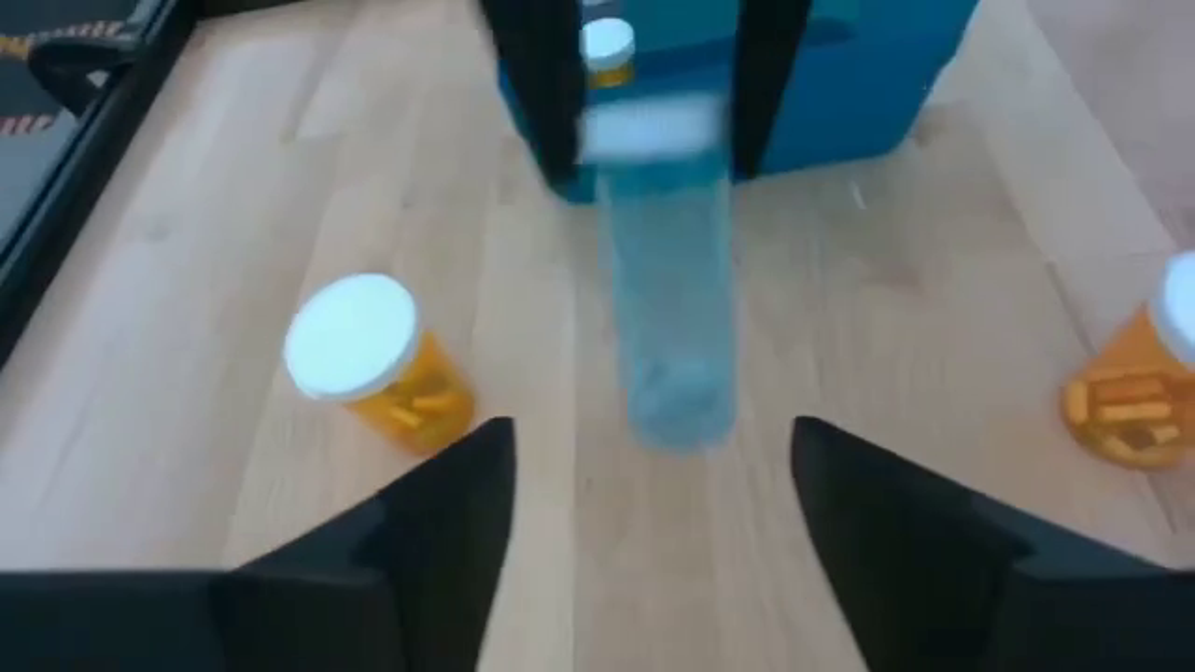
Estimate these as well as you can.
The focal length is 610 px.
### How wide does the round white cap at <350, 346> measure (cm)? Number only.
4.5

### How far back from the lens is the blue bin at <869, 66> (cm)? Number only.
23.1

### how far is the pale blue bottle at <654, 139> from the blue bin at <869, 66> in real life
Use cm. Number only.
18.2

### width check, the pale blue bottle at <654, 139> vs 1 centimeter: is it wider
Yes.

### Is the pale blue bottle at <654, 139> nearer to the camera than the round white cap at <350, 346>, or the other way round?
pale blue bottle

